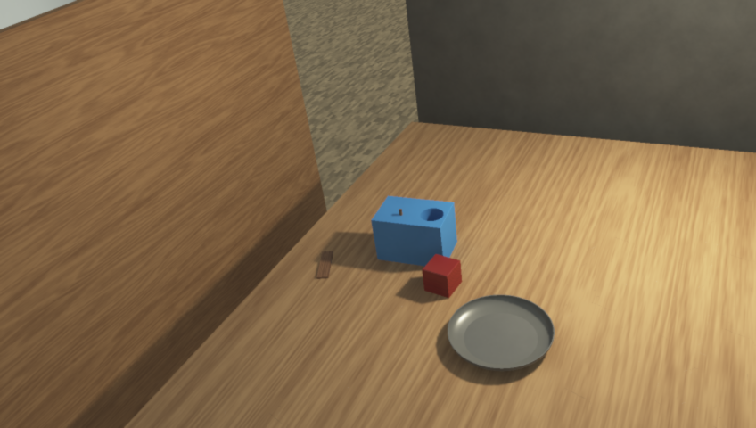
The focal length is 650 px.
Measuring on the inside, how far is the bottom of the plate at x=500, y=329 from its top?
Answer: 16 mm
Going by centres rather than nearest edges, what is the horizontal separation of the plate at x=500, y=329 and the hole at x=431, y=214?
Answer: 216 mm
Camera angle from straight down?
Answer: 57°
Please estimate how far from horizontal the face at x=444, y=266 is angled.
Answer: 0°
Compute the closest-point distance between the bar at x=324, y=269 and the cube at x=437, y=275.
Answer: 161 mm
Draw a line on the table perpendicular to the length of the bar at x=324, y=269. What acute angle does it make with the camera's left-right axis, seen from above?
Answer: 8°
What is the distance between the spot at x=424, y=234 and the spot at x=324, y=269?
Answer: 179 mm
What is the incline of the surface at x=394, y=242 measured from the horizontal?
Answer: 90°
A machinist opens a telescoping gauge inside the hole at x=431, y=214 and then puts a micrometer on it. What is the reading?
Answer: 37 mm
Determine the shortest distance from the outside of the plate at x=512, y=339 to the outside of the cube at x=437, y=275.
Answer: 41 mm
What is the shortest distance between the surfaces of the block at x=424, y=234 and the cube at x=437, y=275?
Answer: 17 mm
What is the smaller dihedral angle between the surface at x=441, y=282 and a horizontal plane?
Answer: 90°
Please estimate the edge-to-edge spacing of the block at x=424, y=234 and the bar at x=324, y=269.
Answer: 77 mm
